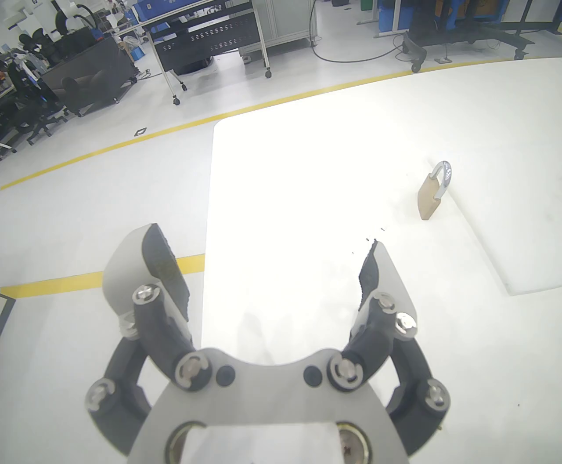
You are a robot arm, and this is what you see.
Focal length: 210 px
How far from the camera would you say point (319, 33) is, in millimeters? 2758 mm
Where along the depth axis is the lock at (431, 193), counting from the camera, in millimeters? 238 mm
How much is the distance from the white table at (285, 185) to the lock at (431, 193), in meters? 0.190 m
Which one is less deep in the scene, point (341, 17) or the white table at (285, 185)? the white table at (285, 185)
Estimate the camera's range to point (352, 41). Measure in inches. 93.1 in
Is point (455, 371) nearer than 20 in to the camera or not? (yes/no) yes
